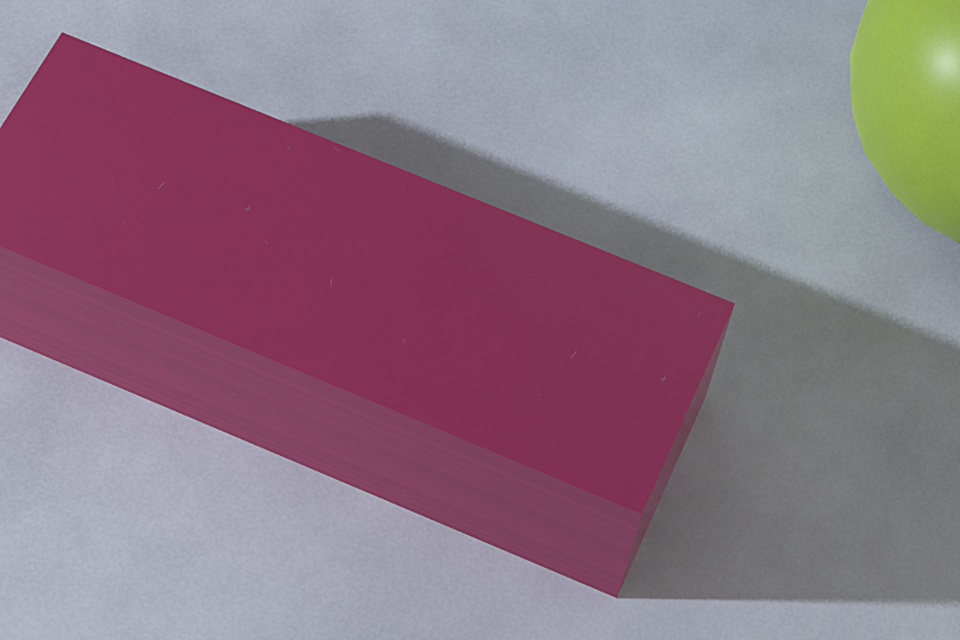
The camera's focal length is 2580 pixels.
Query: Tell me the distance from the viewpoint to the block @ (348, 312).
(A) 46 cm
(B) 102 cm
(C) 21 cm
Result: A
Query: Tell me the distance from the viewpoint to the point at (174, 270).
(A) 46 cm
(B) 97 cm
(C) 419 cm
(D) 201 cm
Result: A
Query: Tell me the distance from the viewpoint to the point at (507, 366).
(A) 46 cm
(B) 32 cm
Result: A
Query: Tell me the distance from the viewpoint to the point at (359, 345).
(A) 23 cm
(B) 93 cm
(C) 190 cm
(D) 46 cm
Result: D
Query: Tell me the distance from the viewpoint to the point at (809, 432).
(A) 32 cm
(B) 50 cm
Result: B
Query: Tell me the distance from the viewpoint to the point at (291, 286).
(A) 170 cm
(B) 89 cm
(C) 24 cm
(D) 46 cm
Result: D
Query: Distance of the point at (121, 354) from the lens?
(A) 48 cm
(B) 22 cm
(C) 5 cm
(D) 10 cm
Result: A
